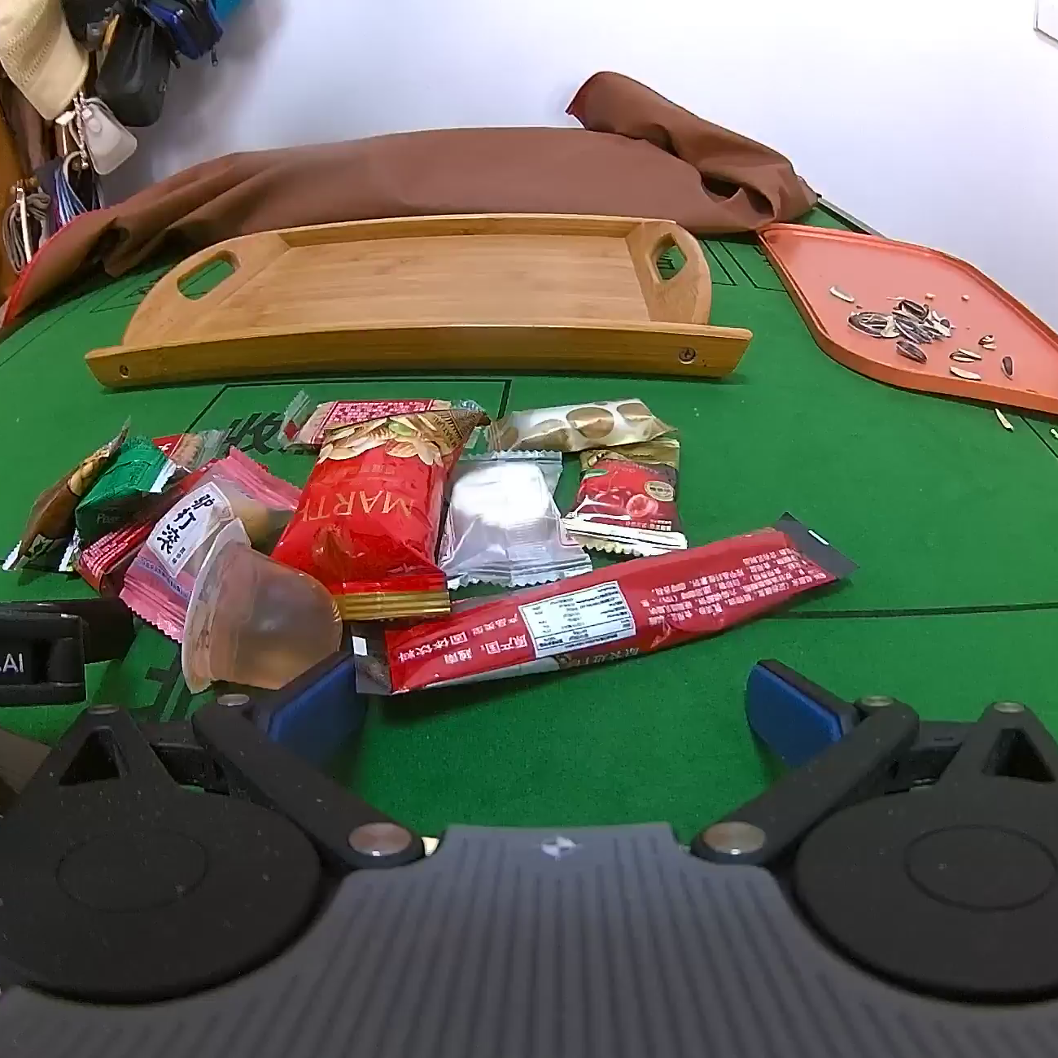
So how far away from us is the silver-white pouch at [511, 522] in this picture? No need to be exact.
7 inches
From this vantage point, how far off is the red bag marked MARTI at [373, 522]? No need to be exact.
6 inches
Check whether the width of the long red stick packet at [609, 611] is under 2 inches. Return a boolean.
True
